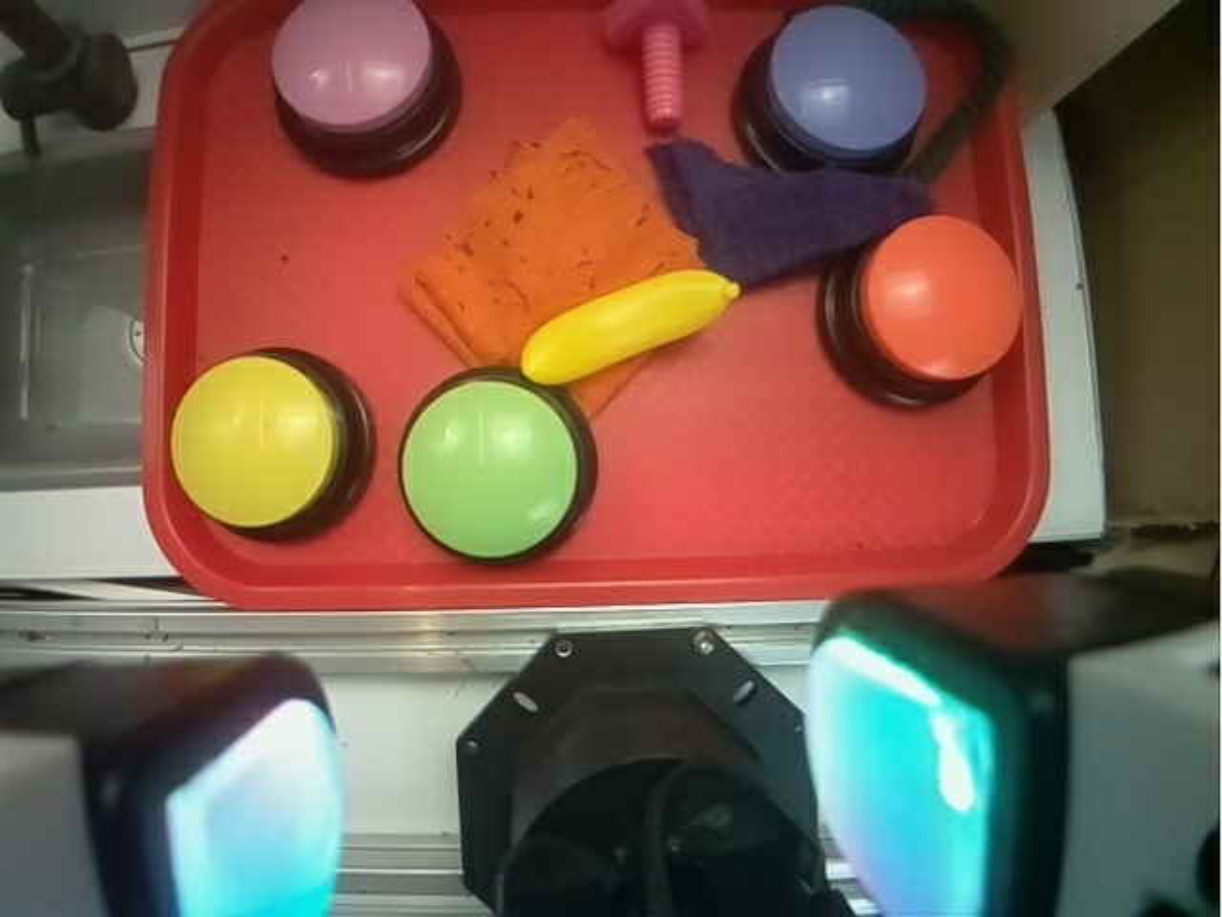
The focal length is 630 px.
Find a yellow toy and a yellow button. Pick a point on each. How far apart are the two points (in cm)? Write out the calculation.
Yellow toy: at (627, 327), depth: about 24.8 cm
Yellow button: at (256, 440), depth: about 24.7 cm
Gap across the image: about 15.4 cm
Depth gap = 24.8 - 24.7 = 0.1 cm
Total distance = sqrt(gap across the image^2 + depth gap^2) = sqrt(15.4^2 + 0.1^2) = 15.4 cm
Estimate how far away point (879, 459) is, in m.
0.28
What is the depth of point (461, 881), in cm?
26.8
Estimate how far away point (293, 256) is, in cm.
28.3
